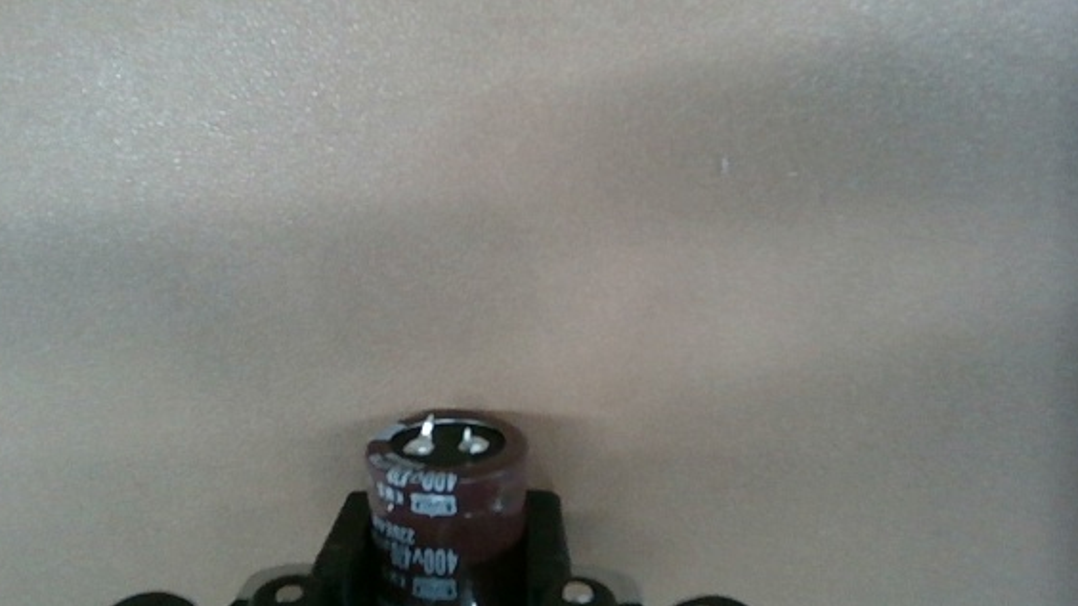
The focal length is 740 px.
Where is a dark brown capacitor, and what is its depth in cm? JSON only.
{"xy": [438, 551], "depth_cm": 12.2}
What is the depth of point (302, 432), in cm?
16.0
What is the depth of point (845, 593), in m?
0.154
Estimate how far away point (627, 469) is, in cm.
15.3
